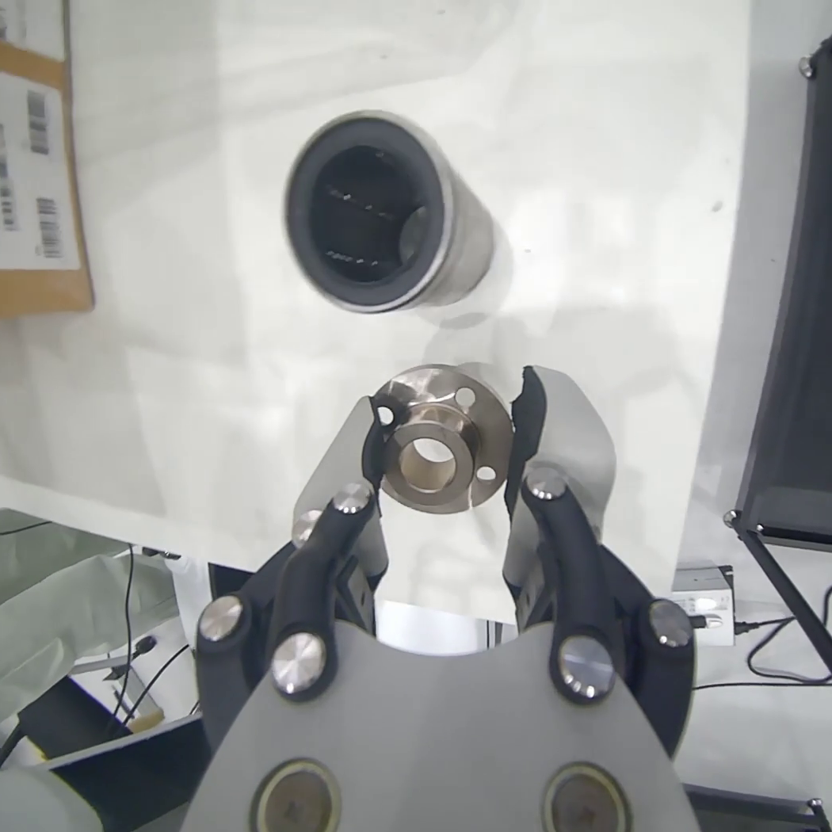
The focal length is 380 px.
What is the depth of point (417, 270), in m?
0.10
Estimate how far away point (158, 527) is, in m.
0.27
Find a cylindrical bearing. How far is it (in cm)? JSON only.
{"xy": [384, 225], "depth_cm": 14.3}
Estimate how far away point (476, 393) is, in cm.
12.1
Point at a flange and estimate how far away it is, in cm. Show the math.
Location: (448, 428)
Edge pixels: (437, 365), (454, 512)
Span in pixels = √((454 - 437)² + (512 - 365)²) = 148 px
True span ≈ 5.0 cm
Distance = focal length · true span / span in pixels = 380 · 5.0 / 148 = 12.8 cm
